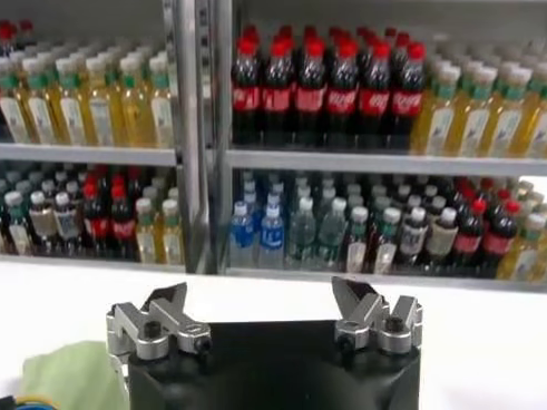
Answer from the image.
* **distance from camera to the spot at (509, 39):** 1.089 meters
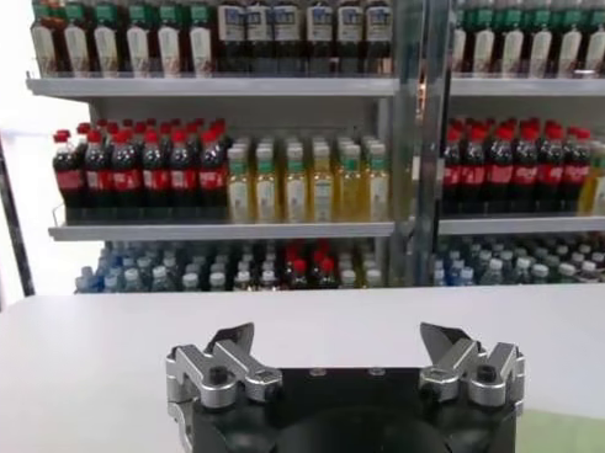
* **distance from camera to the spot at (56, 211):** 1.097 meters
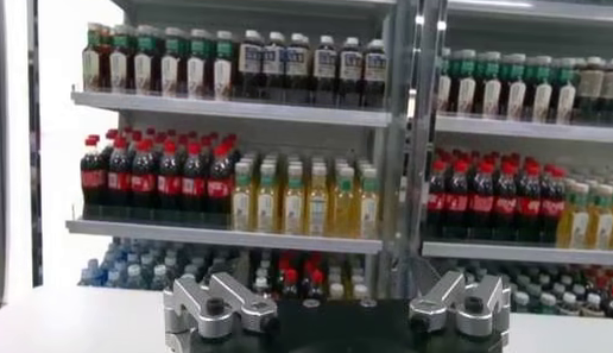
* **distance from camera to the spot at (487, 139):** 1.424 meters
